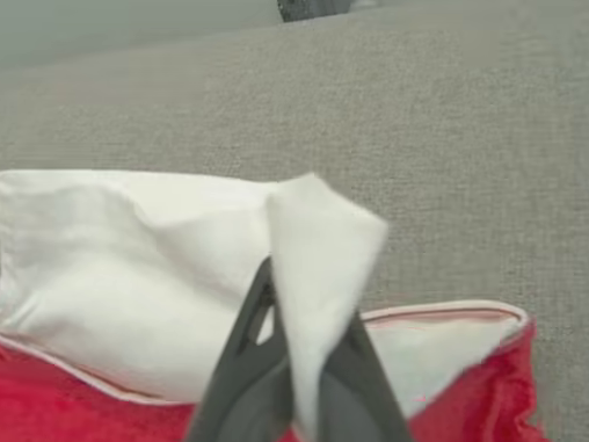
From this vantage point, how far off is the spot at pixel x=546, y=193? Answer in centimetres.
21.1
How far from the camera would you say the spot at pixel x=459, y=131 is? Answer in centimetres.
24.0
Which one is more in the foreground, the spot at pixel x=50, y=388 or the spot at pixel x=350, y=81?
spot at pixel x=50, y=388
